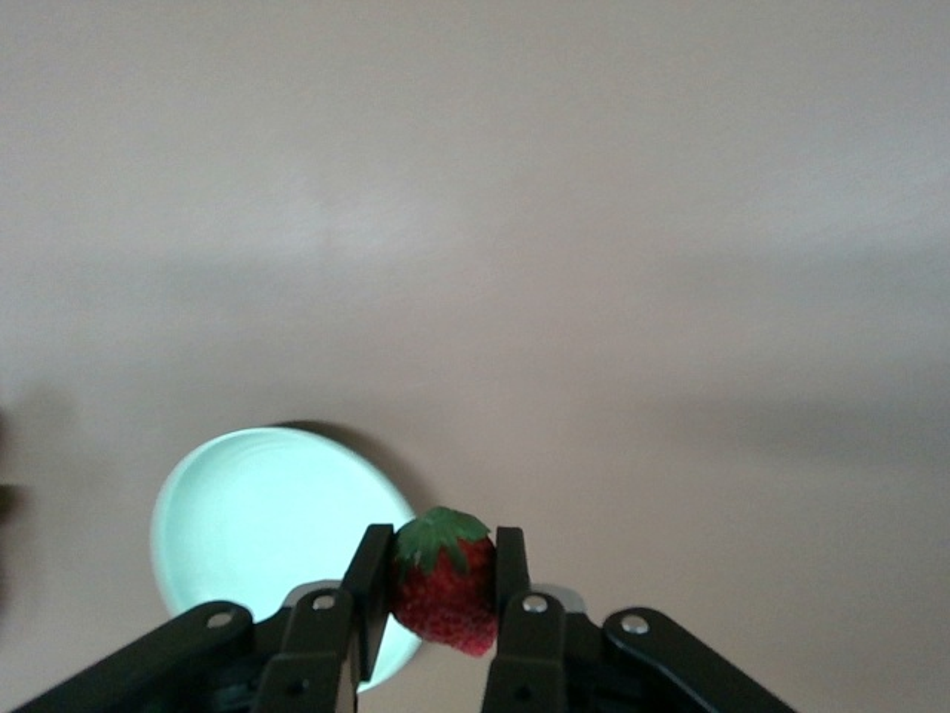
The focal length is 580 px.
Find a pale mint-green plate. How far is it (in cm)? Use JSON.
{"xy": [253, 520], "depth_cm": 40.8}
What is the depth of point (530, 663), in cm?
9.1
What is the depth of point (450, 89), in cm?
33.0
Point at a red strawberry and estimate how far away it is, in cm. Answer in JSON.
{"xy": [444, 587], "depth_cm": 13.6}
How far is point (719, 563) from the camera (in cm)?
35.4
